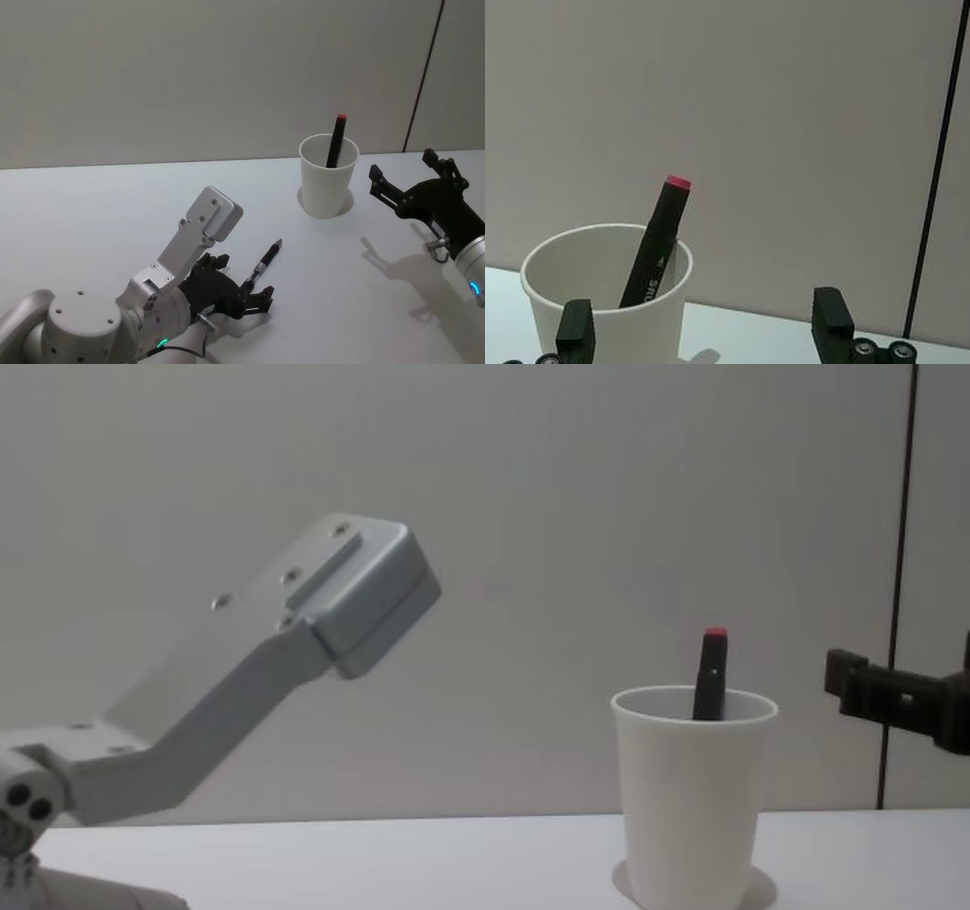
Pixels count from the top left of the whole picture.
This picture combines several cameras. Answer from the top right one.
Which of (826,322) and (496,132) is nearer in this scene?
(826,322)

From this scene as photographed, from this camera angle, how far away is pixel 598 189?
0.419m

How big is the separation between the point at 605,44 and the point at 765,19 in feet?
0.378

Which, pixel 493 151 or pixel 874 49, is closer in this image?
pixel 874 49

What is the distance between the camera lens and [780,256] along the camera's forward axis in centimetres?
40.5

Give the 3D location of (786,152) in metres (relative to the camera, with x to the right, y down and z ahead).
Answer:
(0.040, -0.021, 0.374)

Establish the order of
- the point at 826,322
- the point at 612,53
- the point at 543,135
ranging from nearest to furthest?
the point at 826,322 → the point at 612,53 → the point at 543,135

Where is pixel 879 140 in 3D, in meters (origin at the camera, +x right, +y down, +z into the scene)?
(0.099, -0.028, 0.357)

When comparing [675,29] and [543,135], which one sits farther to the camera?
[543,135]

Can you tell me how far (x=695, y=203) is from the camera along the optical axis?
0.404 metres

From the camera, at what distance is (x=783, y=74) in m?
0.354

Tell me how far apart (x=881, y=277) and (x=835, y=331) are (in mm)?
256

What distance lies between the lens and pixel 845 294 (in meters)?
0.405

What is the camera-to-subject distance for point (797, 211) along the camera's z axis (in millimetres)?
389

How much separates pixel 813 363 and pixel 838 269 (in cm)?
6.8

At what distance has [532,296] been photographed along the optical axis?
250 millimetres

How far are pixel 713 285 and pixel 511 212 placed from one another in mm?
182

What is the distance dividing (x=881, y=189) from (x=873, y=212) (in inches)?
0.71

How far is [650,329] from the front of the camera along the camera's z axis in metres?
0.253

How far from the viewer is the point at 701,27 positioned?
35.3 cm

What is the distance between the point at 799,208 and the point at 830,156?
4.5cm

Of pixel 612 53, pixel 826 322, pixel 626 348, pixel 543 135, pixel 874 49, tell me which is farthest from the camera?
pixel 543 135

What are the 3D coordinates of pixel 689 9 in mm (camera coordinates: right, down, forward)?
(-25, -115, 351)
